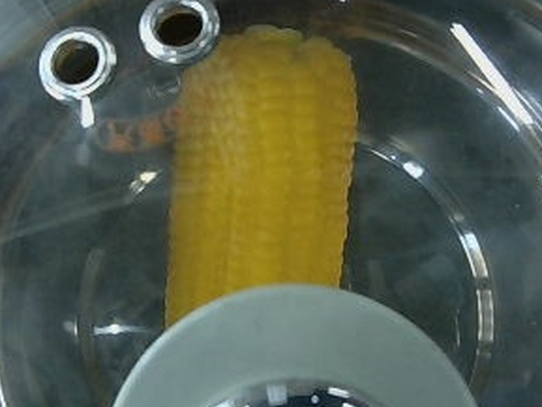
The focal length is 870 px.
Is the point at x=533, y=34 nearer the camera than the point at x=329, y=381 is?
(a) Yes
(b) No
(b)
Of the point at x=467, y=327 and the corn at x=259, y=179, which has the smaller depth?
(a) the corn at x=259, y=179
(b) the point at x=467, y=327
(a)
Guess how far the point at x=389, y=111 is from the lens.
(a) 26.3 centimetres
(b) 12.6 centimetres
(a)
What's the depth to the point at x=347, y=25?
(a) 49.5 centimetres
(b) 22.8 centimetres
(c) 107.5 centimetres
(b)
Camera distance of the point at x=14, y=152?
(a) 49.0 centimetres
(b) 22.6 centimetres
(b)
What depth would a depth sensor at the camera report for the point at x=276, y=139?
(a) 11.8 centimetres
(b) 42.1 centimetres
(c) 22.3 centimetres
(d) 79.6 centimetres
(c)
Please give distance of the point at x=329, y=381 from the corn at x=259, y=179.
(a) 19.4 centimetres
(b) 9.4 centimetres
(b)
